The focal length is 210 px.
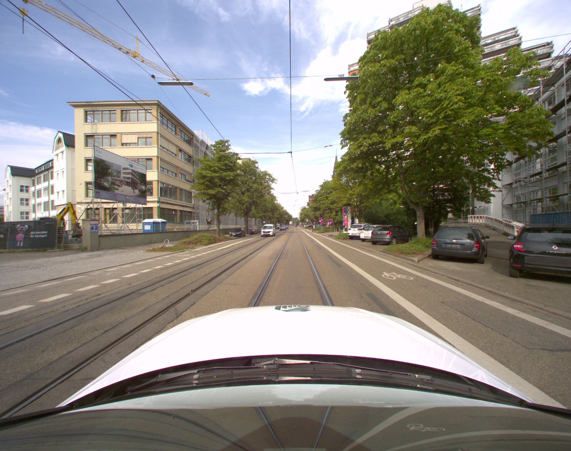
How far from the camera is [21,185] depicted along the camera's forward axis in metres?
64.8

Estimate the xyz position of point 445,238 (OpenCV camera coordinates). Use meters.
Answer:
(6.24, 0.56, 8.54)

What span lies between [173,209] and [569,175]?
4574 cm

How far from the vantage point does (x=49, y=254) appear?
12350 mm

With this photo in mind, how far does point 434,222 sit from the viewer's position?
20759 millimetres

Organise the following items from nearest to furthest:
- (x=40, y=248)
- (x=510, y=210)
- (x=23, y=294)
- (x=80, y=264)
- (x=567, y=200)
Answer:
1. (x=23, y=294)
2. (x=80, y=264)
3. (x=40, y=248)
4. (x=567, y=200)
5. (x=510, y=210)

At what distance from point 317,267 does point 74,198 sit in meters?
55.9

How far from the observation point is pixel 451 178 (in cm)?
1560

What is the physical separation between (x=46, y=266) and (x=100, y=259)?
6.73ft

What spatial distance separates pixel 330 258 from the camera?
383 inches

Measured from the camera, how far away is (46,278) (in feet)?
23.1

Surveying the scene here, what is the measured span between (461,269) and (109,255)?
1659cm

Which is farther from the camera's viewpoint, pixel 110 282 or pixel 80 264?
pixel 80 264

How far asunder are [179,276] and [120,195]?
1415 centimetres

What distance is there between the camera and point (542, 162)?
15656 millimetres

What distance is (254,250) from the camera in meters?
13.1

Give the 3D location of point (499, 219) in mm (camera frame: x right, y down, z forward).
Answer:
(18922, -472, 19280)

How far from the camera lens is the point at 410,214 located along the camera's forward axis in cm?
2061

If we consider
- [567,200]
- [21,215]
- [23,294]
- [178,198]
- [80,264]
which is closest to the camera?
[23,294]

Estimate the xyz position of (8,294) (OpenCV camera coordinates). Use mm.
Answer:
(-6871, 1703, 5220)

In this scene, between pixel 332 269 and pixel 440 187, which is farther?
pixel 440 187

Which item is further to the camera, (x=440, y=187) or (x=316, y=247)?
(x=440, y=187)

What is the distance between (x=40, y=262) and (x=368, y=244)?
60.3 ft
